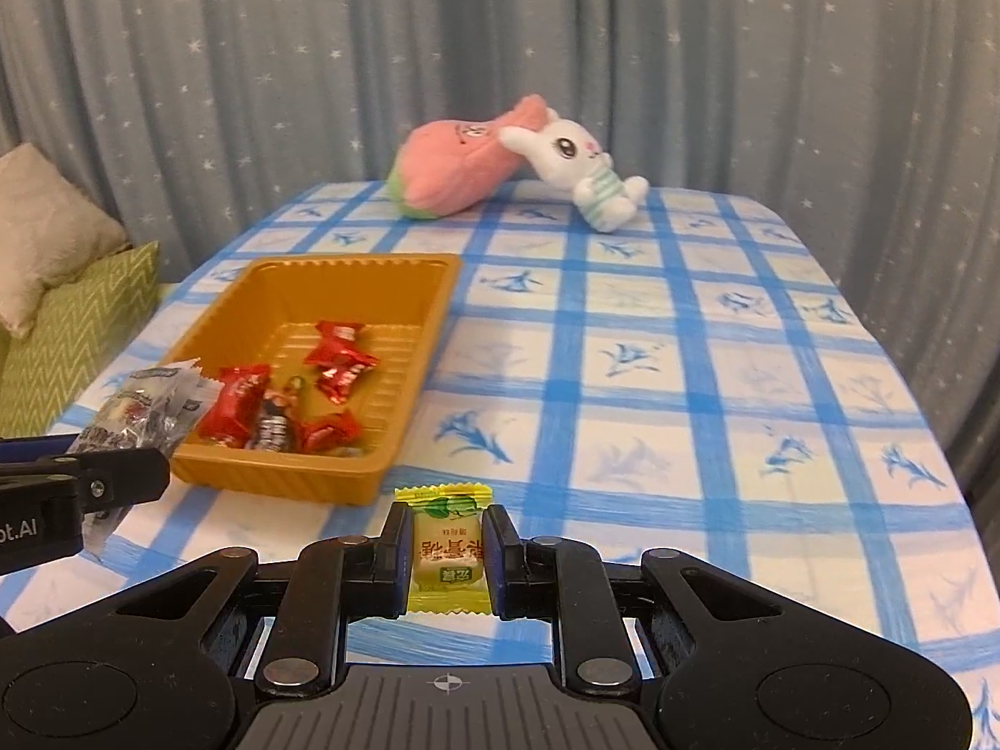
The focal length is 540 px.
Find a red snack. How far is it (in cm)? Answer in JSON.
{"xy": [331, 431], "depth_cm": 37.8}
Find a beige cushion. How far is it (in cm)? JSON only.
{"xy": [16, 231], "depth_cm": 86.2}
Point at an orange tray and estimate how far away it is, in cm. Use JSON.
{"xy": [263, 318], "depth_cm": 50.5}
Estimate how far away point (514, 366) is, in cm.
45.1
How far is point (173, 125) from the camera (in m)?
0.964
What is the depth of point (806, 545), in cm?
27.5
